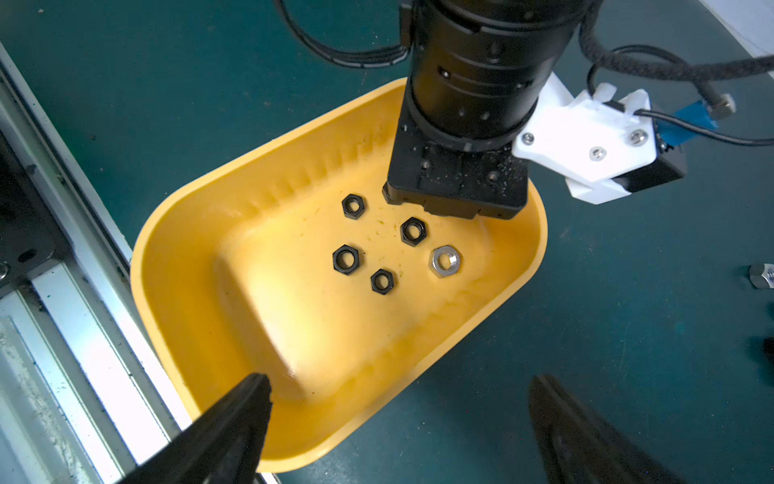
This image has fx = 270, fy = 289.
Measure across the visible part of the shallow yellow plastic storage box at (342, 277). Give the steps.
True size ~ 16.9 cm
Edges: (241, 156), (422, 372)
Size in the image = sqrt((422 - 241)**2 + (372 - 156)**2) = 282 px
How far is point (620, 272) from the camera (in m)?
0.277
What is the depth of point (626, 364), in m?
0.254
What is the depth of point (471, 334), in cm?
23.8
